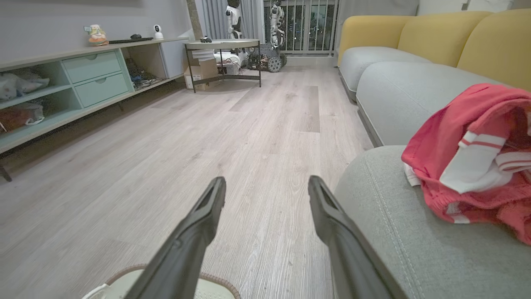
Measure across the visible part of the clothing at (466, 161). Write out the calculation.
Physical size ~ 17.5 cm
Edges: (466, 89), (466, 223)
Size in pixels = 223 - 89 = 134 px
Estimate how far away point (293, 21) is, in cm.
363.8
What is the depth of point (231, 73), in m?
2.940
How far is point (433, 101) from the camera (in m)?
0.716
